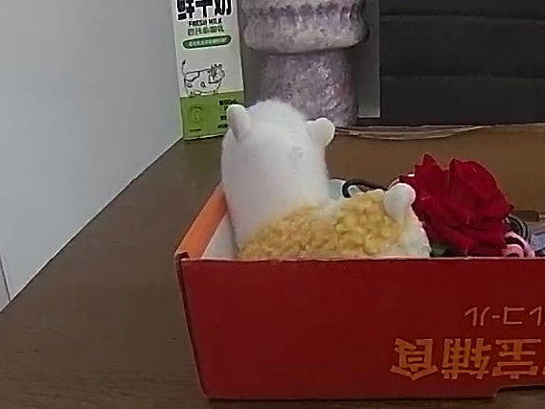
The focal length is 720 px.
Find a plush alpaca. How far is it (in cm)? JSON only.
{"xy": [271, 147], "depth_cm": 33.1}
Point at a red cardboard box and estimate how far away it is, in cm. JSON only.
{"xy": [303, 325], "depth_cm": 29.6}
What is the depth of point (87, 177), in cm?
90.1
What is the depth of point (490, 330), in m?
0.294
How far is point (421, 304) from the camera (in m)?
0.288
